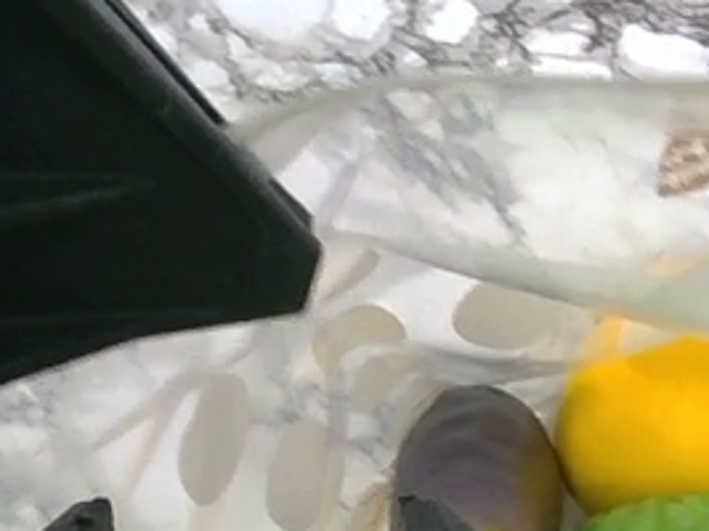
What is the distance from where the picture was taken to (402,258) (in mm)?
414

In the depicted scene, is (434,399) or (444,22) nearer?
(434,399)

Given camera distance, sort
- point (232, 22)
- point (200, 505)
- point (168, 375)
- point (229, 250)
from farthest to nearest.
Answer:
point (232, 22) > point (168, 375) > point (200, 505) > point (229, 250)

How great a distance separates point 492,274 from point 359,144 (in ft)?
0.288

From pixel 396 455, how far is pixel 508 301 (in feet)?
0.232

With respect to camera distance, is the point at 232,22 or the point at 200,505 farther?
the point at 232,22

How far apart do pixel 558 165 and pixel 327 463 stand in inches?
5.58

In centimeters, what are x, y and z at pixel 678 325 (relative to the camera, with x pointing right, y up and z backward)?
(11.0, -2.1, -35.9)

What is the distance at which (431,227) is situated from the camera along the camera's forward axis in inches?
16.30

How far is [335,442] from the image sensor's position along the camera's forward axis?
39.3 cm

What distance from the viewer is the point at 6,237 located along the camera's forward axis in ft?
0.406

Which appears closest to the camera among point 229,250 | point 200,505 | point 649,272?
point 229,250

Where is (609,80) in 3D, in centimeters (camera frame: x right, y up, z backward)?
(9.5, 6.8, -40.7)

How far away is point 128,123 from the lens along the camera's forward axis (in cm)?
12.4

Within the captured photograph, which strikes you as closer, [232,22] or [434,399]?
[434,399]

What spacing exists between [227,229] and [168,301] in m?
0.013

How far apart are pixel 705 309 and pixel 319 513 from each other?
154 mm

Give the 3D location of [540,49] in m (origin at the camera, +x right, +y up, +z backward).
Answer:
(0.073, 0.084, -0.427)

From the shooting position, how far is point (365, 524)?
14.74 inches

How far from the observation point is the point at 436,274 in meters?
0.404

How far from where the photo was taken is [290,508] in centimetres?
39.0

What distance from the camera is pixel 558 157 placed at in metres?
0.403
